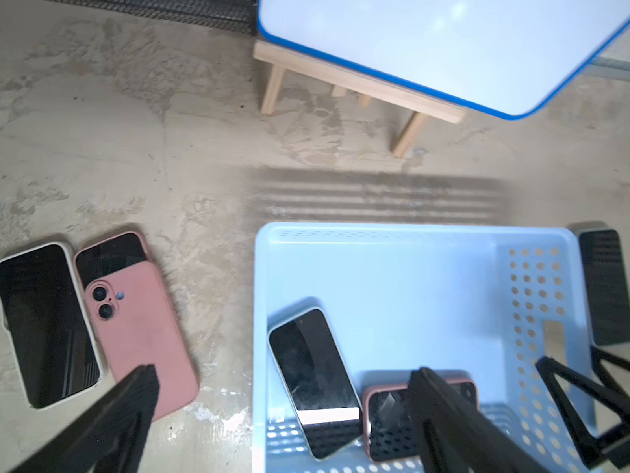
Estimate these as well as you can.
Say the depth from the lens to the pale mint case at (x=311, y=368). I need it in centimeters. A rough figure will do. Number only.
30
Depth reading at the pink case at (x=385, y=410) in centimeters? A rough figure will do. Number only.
32
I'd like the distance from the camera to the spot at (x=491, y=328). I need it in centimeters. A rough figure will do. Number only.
37
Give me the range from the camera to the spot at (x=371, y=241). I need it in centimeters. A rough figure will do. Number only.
34
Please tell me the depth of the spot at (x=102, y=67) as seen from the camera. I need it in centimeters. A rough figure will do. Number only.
27
